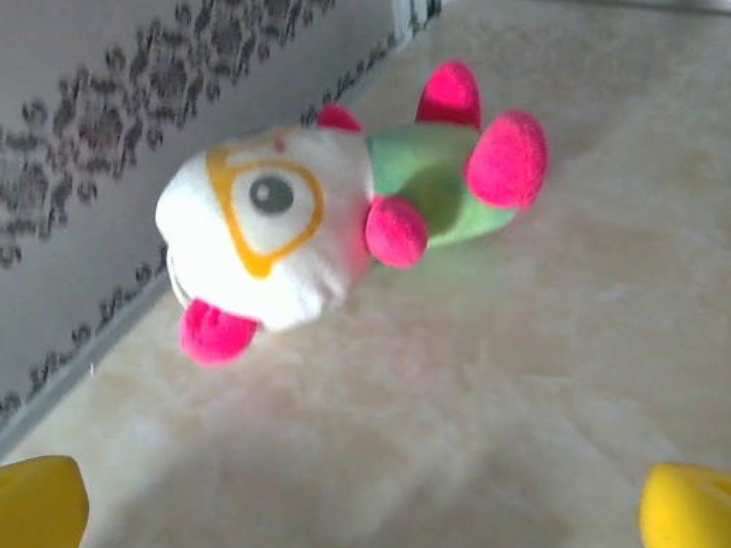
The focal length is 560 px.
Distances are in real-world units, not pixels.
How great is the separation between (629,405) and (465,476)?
0.260 feet

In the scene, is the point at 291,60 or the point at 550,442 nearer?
the point at 550,442

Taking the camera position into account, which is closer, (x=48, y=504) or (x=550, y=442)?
(x=48, y=504)

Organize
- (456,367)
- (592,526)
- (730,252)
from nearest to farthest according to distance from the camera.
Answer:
1. (592,526)
2. (456,367)
3. (730,252)

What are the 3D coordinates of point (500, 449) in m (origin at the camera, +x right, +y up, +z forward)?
(0.058, -0.076, 0.238)

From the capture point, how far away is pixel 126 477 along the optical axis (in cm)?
25.4

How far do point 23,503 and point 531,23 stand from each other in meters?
0.509

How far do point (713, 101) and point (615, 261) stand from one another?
16.6 cm

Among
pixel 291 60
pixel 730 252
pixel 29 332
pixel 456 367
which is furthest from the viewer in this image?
pixel 291 60

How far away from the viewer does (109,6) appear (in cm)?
31.7

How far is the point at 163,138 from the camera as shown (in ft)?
1.227

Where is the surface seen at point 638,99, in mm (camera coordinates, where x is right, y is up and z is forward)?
(188, 120, 387)

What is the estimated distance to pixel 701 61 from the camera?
15.99 inches

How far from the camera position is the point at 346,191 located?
26.3 centimetres

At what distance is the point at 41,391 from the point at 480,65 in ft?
1.296

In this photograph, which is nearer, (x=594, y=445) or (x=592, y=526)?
(x=592, y=526)

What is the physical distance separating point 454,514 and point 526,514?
28mm

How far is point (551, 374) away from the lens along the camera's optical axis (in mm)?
259

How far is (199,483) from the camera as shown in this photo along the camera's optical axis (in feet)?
0.811

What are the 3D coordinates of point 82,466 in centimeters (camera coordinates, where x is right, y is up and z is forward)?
(-13.5, -9.2, 26.1)

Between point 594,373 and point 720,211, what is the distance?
0.133m

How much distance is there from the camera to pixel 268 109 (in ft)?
1.483

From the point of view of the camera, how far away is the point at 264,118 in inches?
17.79
